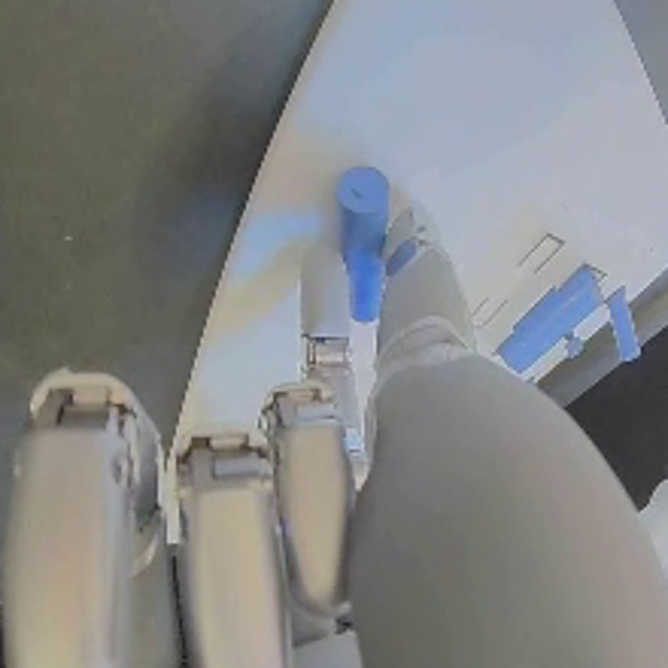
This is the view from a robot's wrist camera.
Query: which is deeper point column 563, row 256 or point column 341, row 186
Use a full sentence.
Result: Comparing how far point column 563, row 256 and point column 341, row 186 are from the camera, the farther is point column 563, row 256.
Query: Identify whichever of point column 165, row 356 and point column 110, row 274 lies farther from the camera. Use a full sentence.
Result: Given point column 165, row 356 and point column 110, row 274, the farther one from the lens is point column 165, row 356.
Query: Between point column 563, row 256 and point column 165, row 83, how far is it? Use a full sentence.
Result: The Euclidean distance from point column 165, row 83 to point column 563, row 256 measures 17.3cm.
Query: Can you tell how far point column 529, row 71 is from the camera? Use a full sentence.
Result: In camera coordinates, point column 529, row 71 has a depth of 10.2cm.
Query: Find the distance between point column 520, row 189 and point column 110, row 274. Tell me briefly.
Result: Point column 520, row 189 and point column 110, row 274 are 14.1cm apart.
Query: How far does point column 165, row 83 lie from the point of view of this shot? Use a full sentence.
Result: From the viewpoint of this photo, point column 165, row 83 is 7.9cm away.
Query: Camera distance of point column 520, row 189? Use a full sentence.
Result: Point column 520, row 189 has a depth from the camera of 14.1cm.
